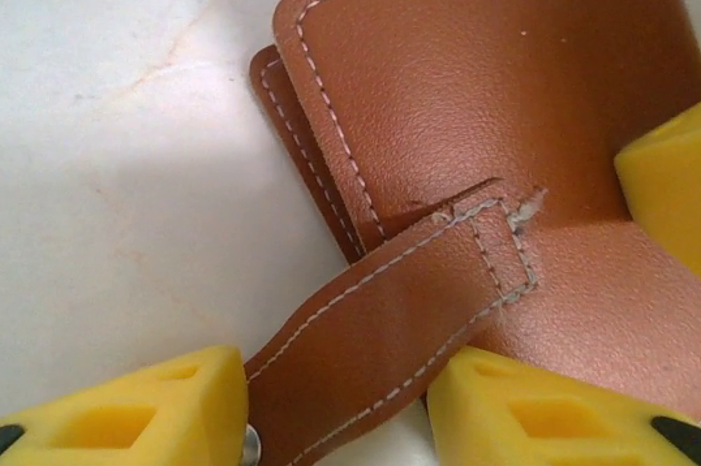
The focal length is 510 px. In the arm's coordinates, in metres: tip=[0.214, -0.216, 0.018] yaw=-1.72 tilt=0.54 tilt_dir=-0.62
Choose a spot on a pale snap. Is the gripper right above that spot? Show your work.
Pale snap: at (249, 449)
Spot straight below the gripper: (333, 369)
Offset right in the picture ~ -0.016 m
Offset up in the picture ~ -0.009 m
Picture right, in the arm's axes = (cos(yaw), sin(yaw)) = (cos(-1.72), sin(-1.72)) = (-0.149, -0.989)
Picture up, in the arm's axes = (-sin(yaw), cos(yaw)) = (0.989, -0.149)
Move = offset right * picture right + offset up * picture up = -0.016 * (-0.149, -0.989) + (-0.009) * (0.989, -0.149) = (-0.007, 0.017) m
Target = tip + move = (0.214, -0.216) + (-0.007, 0.017) = (0.207, -0.199) m
Distance to move = sqrt((-0.007)**2 + 0.017**2) = 0.018 m
Lined up (within 0.02 m)? 0.018 < 0.02, so yes
